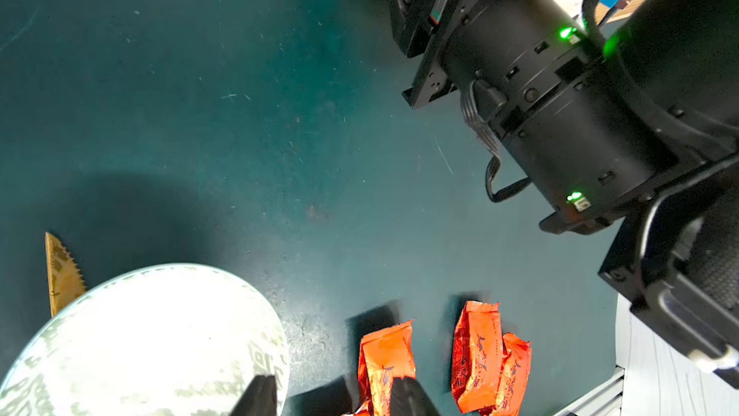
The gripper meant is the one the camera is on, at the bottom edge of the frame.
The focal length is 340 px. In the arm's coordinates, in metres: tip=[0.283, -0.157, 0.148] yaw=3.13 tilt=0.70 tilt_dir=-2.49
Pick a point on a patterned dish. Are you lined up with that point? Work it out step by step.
Patterned dish: pixel (120, 383)
Where the gripper would land if lowered straight down: (234, 301)
Offset right in the picture ≈ -0.050 m
Offset up in the picture ≈ -0.041 m
Picture right, in the arm's axes = (cos(yaw), sin(yaw)) = (cos(3.13), sin(3.13)) = (-1.000, 0.012)
Picture up, in the arm's axes = (-sin(yaw), cos(yaw)) = (-0.012, -1.000)
Move = offset right × picture right + offset up × picture up = -0.050 × (-1.000, 0.012) + (-0.041) × (-0.012, -1.000) = (0.050, 0.040) m
New position = tip + move = (0.283, -0.157) + (0.050, 0.040) = (0.333, -0.117) m
Length of the move = √(0.050² + 0.040²) = 0.064 m
Lined up (within 0.02 m)? 0.064 ≥ 0.02, so no
